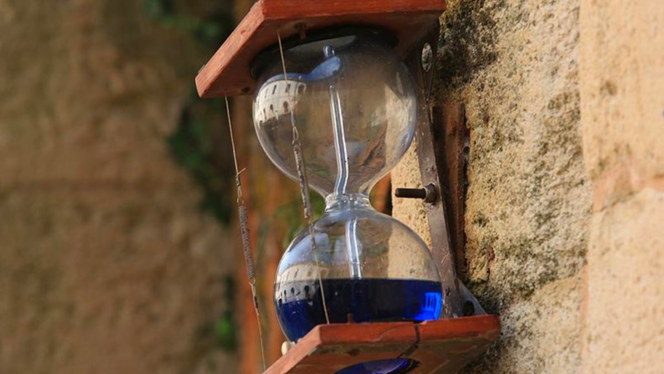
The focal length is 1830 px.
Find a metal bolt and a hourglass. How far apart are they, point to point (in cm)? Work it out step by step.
Metal bolt: at (419, 193), depth ≈ 209.2 cm
Hourglass: at (343, 170), depth ≈ 198.2 cm
Gap across the image ≈ 9.1 cm
Depth gap = 209.2 - 198.2 = 11.0 cm
Straight-line distance = sqrt(gap across the image^2 + depth gap^2) = sqrt(9.1^2 + 11.0^2) = 14.3 cm
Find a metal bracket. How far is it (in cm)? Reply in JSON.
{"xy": [439, 175], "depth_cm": 208.9}
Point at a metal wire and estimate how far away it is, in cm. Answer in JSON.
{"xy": [302, 181], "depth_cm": 195.1}
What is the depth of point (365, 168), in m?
1.992
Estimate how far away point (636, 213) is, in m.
1.738
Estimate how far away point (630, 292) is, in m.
1.728
